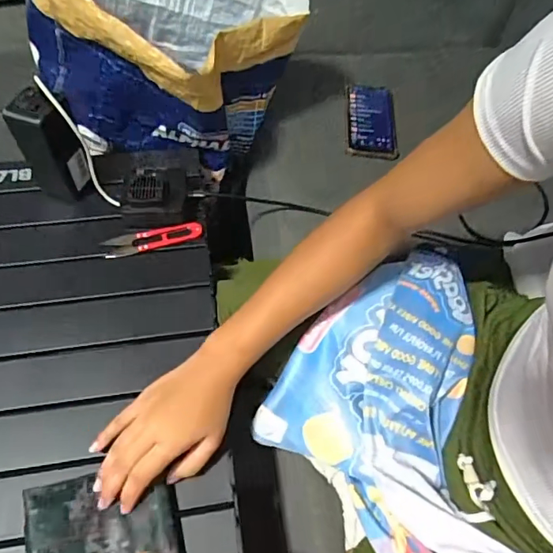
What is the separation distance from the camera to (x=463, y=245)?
642mm

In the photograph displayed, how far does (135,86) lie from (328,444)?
0.483 metres

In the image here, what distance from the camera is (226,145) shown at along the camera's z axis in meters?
0.682

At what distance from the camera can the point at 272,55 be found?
665 mm

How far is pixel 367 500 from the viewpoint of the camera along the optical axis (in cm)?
48.1

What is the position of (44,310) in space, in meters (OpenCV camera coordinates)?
(-0.256, 0.038, 0.537)

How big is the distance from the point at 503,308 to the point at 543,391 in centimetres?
17.1

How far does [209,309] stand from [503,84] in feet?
1.197

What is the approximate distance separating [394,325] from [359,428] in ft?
0.353

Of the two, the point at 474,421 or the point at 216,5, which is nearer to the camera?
the point at 474,421

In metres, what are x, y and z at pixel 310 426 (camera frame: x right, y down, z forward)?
(0.035, 0.151, 0.492)

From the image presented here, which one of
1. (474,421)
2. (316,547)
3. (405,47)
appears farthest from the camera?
(405,47)

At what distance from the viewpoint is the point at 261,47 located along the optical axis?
0.629 meters

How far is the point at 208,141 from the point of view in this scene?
666mm

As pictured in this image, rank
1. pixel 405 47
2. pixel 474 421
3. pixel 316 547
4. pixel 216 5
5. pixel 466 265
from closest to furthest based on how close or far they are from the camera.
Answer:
1. pixel 474 421
2. pixel 316 547
3. pixel 466 265
4. pixel 216 5
5. pixel 405 47

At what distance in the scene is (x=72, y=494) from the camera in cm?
43.3

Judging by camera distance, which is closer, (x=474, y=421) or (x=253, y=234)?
(x=474, y=421)

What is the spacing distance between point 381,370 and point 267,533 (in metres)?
0.331

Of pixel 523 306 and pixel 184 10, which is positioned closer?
pixel 523 306

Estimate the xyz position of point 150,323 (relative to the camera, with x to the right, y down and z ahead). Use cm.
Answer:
(-13.8, 5.2, 53.4)

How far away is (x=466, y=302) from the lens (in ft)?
1.670

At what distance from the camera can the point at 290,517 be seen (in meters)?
0.528

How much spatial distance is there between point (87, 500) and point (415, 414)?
304mm
